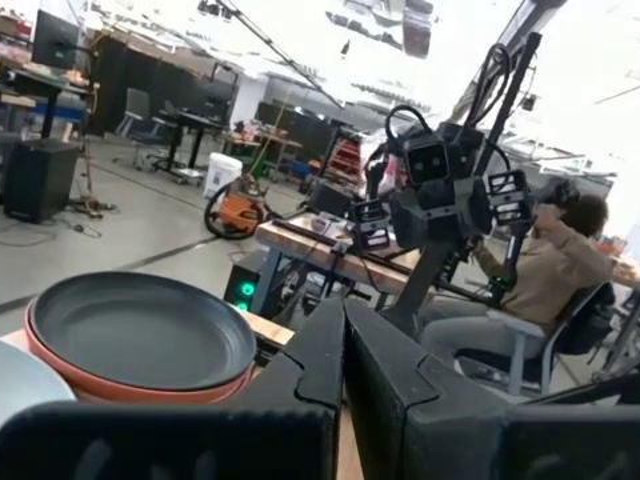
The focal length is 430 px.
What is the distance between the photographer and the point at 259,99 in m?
5.325

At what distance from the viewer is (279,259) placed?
1.908 m

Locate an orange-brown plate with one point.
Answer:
(144,395)

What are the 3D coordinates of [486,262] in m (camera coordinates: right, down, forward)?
(0.762, 0.102, 2.007)

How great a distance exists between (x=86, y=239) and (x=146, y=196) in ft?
5.297

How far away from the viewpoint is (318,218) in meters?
2.172

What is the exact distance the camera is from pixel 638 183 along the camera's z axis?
4284mm

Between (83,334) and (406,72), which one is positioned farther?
(406,72)

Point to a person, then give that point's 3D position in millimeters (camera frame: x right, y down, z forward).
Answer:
[551, 267], at (1023, 122, 1933)

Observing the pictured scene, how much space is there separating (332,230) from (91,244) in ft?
6.750

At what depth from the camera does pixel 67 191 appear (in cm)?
348.9

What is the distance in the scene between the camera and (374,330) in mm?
85

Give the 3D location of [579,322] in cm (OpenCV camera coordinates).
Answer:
(122.6, 38.9, 206.4)

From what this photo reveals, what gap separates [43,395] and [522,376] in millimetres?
2131

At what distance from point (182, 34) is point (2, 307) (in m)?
4.233

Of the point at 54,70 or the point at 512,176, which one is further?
the point at 54,70

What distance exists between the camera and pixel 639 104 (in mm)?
4358

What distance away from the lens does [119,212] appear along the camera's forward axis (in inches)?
155.58

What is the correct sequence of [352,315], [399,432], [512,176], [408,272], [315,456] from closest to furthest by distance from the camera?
[315,456], [399,432], [352,315], [512,176], [408,272]
